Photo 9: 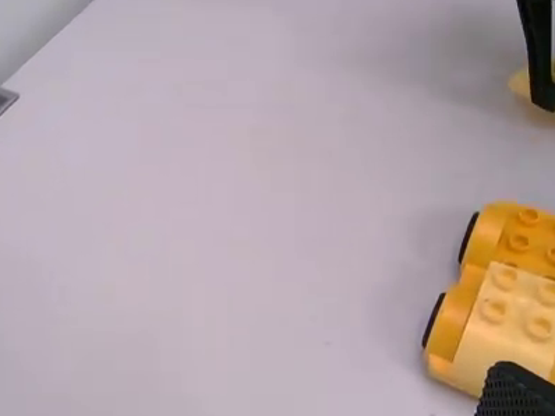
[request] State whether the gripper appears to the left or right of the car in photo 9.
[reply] left
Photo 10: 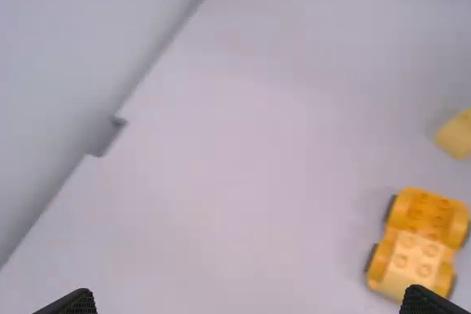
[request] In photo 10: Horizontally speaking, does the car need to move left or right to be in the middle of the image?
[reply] left
